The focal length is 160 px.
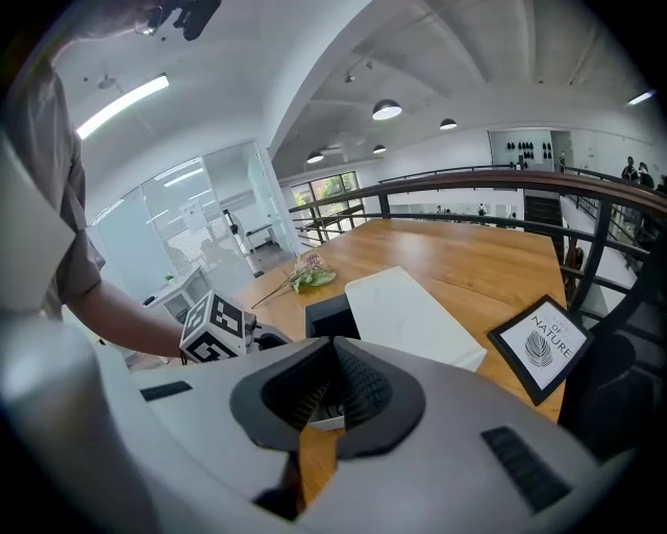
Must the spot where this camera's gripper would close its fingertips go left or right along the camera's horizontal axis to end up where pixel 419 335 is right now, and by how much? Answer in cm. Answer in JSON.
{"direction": "right", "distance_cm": 12.6}

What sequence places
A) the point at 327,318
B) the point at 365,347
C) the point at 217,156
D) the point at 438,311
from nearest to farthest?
the point at 365,347 → the point at 438,311 → the point at 327,318 → the point at 217,156

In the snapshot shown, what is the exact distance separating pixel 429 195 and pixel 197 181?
6.838 metres

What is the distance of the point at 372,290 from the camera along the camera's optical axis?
30.9cm

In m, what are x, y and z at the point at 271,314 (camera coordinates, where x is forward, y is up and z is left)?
(0.449, -0.156, 0.191)

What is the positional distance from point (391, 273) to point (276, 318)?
0.334m

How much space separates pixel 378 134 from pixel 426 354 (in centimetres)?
682.8

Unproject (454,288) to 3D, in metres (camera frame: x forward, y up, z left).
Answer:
(0.322, -0.060, -0.290)

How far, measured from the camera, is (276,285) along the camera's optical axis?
1.981 feet

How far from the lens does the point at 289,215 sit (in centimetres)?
267.9

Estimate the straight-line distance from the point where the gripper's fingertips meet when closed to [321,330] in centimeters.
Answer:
22.8

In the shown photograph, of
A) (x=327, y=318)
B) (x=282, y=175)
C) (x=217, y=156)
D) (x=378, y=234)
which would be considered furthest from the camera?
(x=282, y=175)

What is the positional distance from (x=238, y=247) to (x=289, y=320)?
2522 millimetres

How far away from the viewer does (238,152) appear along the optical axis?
2.194 metres

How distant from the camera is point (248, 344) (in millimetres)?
205

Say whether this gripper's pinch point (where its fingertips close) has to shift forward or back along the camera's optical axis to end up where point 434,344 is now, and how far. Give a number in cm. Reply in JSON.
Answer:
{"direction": "forward", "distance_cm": 6.6}

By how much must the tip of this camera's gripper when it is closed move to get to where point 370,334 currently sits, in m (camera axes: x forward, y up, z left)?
(0.118, -0.055, -0.062)

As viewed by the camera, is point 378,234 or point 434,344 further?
point 378,234

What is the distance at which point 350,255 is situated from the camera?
65.5 centimetres

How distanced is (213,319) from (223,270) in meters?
2.797

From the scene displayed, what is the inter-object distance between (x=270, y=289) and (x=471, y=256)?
717 mm

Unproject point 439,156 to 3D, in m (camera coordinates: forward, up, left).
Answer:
(4.307, 3.739, -3.693)

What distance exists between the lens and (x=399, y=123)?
162.99 inches

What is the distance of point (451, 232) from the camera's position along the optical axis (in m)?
0.571

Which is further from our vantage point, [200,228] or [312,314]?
[200,228]

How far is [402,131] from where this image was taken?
4.408 meters

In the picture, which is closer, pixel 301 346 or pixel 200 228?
pixel 301 346
